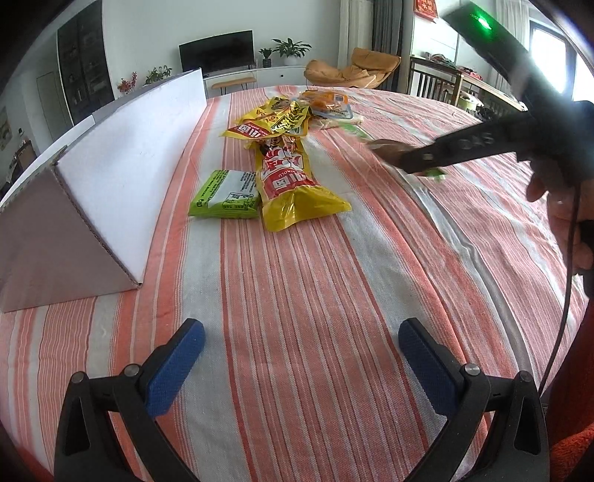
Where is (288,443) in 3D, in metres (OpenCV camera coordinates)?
(-0.006, 0.087, 0.078)

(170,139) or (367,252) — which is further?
(170,139)

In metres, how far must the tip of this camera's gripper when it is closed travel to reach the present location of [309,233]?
0.057

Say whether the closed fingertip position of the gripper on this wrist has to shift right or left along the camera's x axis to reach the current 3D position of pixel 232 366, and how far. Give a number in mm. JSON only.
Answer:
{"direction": "left", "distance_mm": 34}

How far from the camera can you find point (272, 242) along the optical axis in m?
0.153

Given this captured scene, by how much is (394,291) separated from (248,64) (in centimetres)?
279.4

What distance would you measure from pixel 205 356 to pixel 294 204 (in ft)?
0.371

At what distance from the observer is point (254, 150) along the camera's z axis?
0.778 feet

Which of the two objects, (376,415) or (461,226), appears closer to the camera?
(376,415)

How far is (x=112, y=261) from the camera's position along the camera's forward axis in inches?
4.06

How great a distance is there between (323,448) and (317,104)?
353 mm

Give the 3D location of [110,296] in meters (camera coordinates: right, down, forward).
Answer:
(-0.140, 0.031, 0.123)

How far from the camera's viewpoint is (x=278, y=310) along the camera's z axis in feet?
0.402

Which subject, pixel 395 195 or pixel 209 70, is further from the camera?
pixel 209 70

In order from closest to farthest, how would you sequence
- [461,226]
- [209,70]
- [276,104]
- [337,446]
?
[337,446] < [461,226] < [276,104] < [209,70]

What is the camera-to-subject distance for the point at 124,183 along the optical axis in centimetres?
11.7

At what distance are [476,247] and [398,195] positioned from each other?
0.278 ft

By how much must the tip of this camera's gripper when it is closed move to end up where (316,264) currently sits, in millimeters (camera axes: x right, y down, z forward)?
(10, -28, 11)

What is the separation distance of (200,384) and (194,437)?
0.030 meters

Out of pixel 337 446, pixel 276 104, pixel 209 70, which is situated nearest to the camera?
pixel 337 446

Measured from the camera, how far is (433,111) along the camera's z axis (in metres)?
0.426

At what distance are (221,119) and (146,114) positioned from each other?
0.221 metres

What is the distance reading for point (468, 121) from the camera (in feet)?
1.401

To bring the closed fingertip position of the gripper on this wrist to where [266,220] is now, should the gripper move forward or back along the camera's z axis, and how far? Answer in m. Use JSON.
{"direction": "forward", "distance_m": 0.023}

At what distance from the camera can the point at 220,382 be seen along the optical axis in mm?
97

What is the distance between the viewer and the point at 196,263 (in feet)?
0.466

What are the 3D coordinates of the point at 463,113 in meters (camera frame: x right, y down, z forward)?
(0.516, -0.446, 0.480)
